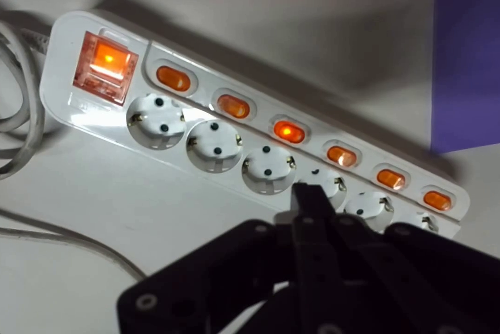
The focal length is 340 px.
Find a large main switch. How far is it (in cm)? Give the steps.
Pixel: (106, 67)
Opposite edges: (95, 94), (113, 41)
Apparent span = √((113 − 95)² + (94 − 41)²) = 56 px
Physical span ≈ 3.6 cm
Distance = focal length × physical span / apparent span = 340 × 3.6 / 56 = 21.9 cm
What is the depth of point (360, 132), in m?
0.257
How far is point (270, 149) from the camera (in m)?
0.249
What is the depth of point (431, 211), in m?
0.259
